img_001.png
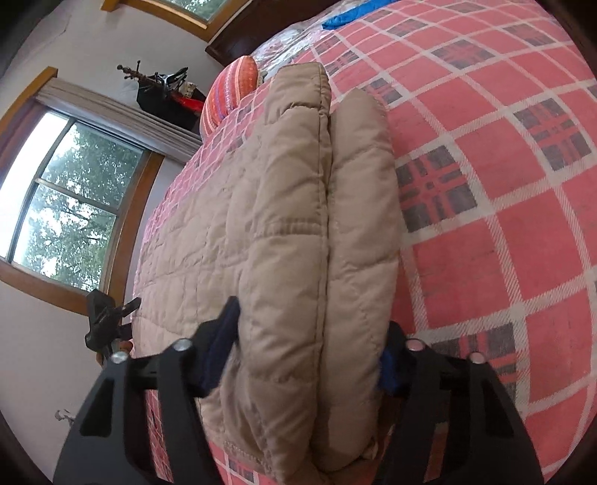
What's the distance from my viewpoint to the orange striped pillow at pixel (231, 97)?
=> 1005 millimetres
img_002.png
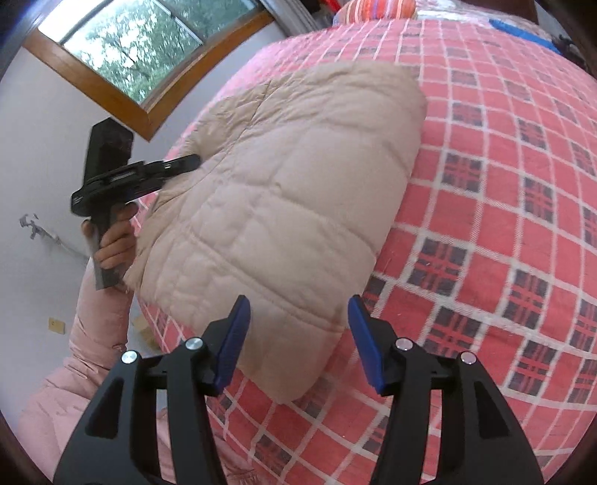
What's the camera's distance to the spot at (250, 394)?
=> 219 millimetres
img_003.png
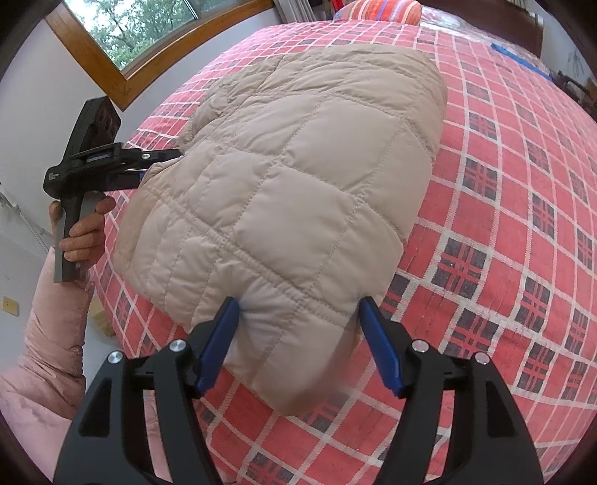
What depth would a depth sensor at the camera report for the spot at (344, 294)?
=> 135 millimetres
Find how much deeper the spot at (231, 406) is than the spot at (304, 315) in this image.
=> 37 millimetres
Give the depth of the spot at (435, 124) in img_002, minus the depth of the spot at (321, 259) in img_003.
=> 85 millimetres
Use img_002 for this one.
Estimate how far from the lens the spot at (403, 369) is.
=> 66 millimetres
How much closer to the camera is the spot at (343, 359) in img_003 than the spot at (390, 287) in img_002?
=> 58 millimetres
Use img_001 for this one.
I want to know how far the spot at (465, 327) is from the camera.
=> 77 millimetres
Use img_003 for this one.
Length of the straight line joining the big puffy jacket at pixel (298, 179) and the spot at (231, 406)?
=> 204 millimetres
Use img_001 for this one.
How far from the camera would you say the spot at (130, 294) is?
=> 1254 millimetres
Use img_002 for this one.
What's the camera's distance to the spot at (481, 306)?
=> 145 millimetres
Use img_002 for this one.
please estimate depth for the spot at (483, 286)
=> 151 millimetres
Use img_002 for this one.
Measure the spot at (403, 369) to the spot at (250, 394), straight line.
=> 218 millimetres
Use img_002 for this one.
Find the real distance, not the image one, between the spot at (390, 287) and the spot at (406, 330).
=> 43 millimetres
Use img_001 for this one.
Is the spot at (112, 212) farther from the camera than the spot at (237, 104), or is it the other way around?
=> The spot at (112, 212)
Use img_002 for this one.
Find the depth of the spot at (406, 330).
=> 174 millimetres
